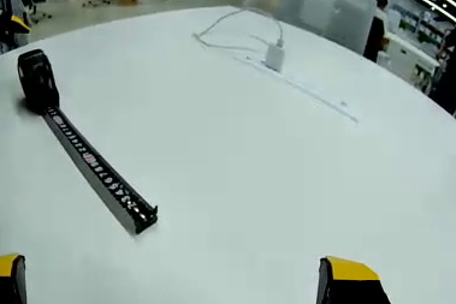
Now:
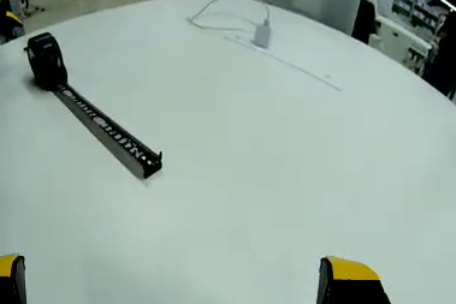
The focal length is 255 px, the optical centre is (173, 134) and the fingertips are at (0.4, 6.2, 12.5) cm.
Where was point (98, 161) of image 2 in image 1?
[87, 203]
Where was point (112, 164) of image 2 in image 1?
[102, 210]
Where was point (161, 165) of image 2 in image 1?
[156, 219]
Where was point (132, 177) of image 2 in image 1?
[123, 230]
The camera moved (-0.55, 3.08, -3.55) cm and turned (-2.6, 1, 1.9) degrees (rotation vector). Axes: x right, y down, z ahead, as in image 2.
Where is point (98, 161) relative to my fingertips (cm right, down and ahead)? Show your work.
Match in image 1: (87, 203)
Lens distortion: too large to triangulate
Estimated depth ≈ 26.7 cm
Right of the camera ≈ -8.1 cm
Down from the camera ≈ 2.9 cm
Offset = (right, down, depth) - fingertips = (-8.1, 2.9, 26.7) - (0.4, 6.2, 12.5) = (-8.5, -3.3, 14.2) cm
Between the fingers? no
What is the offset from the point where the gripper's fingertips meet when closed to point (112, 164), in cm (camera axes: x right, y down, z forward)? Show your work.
Match in image 1: (102, 210)
Lens distortion: too large to triangulate
Estimated depth ≈ 26.4 cm
Right of the camera = (x - centre x) × depth / focal length = (112 - 173) × 26.4 / 255 = -6.3 cm
Down from the camera = (y - centre y) × depth / focal length = (164 - 134) × 26.4 / 255 = 3.1 cm
Offset = (right, down, depth) - fingertips = (-6.3, 3.1, 26.4) - (0.4, 6.2, 12.5) = (-6.7, -3.1, 13.9) cm
Between the fingers? no
